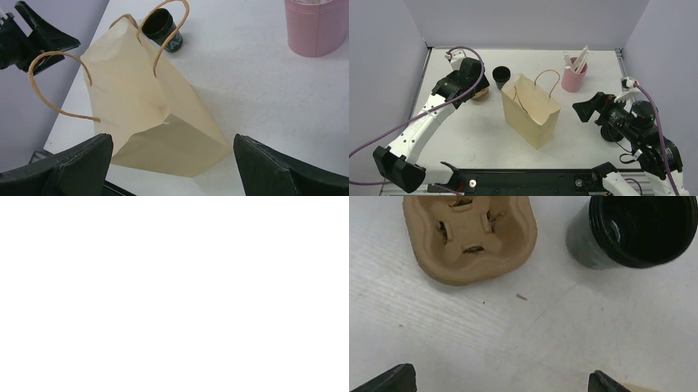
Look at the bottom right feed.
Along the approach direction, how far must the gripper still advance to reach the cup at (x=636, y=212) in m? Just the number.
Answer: 0.236
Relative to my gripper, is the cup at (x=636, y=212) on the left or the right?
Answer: right
